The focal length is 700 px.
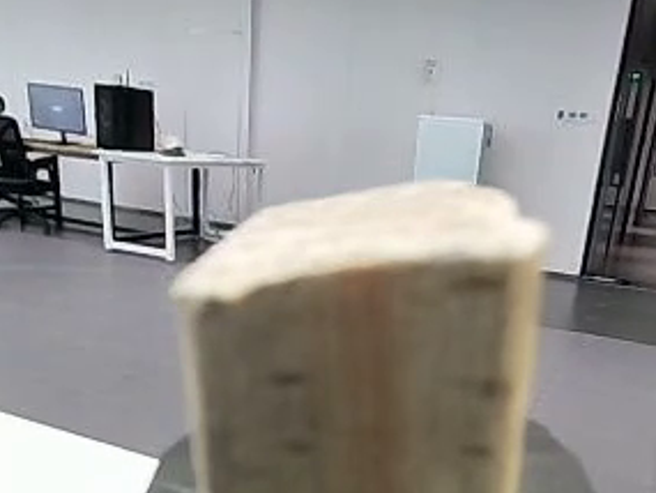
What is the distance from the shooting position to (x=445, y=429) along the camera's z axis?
0.051 meters

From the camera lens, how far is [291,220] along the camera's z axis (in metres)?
0.066

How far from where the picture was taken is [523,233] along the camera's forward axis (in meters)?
0.050

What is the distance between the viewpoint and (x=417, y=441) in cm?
5.1

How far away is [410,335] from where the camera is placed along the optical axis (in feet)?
0.164

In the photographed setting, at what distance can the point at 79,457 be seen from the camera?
54.2 centimetres

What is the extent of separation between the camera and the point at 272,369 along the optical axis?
0.051 metres

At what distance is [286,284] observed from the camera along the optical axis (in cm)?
5.0

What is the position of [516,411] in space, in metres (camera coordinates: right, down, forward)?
(0.015, 0.013, 0.052)

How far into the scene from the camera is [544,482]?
67 millimetres

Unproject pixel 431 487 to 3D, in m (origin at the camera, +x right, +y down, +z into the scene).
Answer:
(0.008, 0.019, 0.052)

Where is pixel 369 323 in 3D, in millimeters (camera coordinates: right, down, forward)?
(3, 6, 50)
